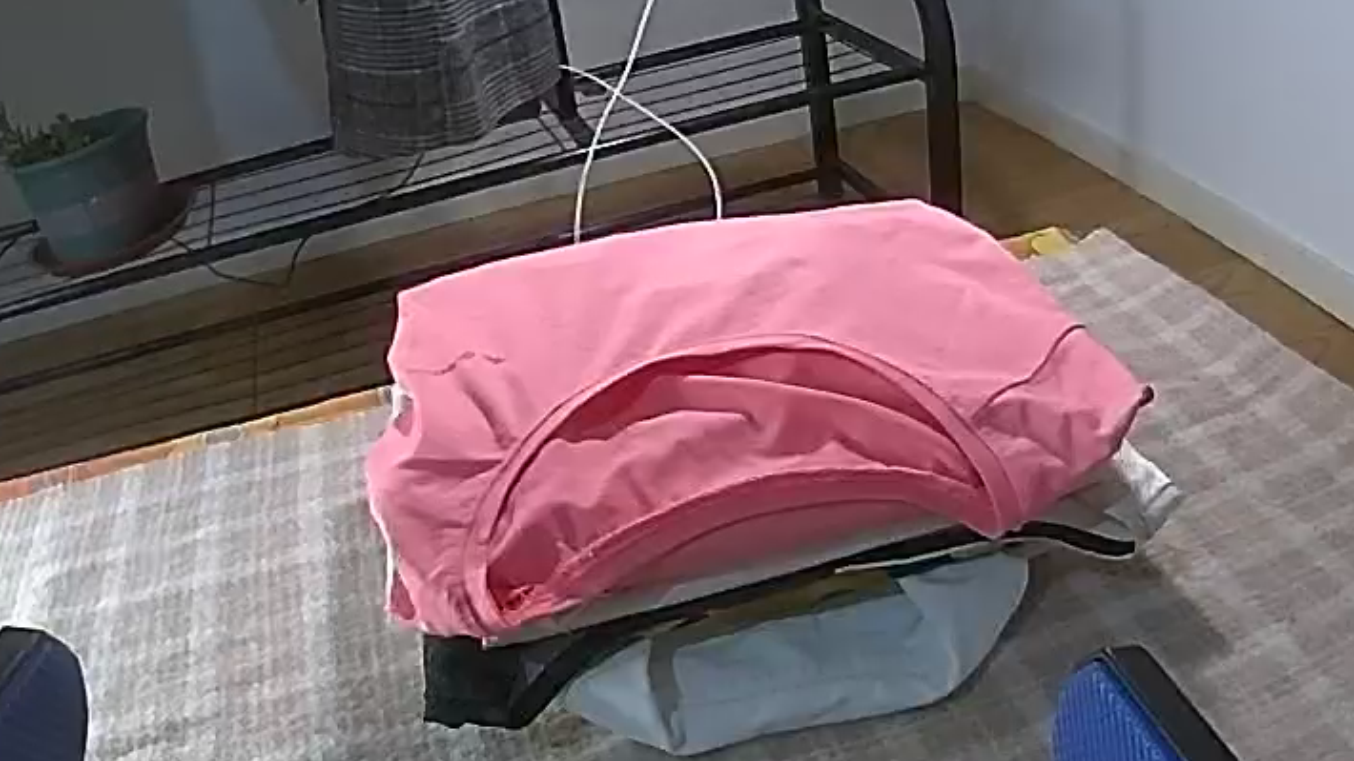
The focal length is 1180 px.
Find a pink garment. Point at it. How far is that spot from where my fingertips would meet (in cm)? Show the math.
Where the fingertips would meet: at (563, 617), depth ≈ 12.9 cm
Pink garment: at (662, 405), depth ≈ 42.4 cm
Ahead = object depth − fingertip depth = 42.4 − 12.9 = 29.5 cm
Right of the fingertips ≈ 3.9 cm
Down from the fingertips ≈ 0.4 cm
Distance = √(ahead² + right² + down²) = √(29.5² + 3.9² + 0.4²) = 29.8 cm
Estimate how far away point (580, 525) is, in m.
0.367
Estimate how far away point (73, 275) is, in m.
1.085
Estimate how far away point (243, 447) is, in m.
0.568
